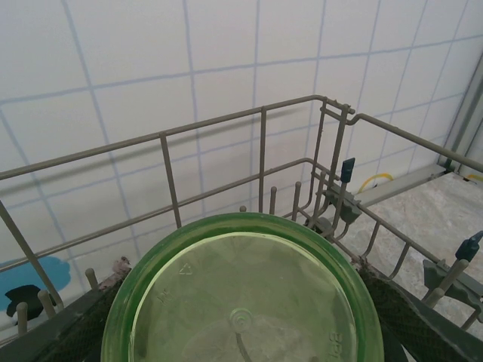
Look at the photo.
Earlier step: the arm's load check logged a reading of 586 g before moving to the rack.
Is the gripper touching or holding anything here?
It appears to be at or around a round, pale green translucent object at the bottom of the view, though the contact itself is hard to see.
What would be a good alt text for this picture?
A round green translucent item in front of a grey wire rack, with a white tiled wall behind.
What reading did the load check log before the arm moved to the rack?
586 g
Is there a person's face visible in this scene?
No, none is visible.
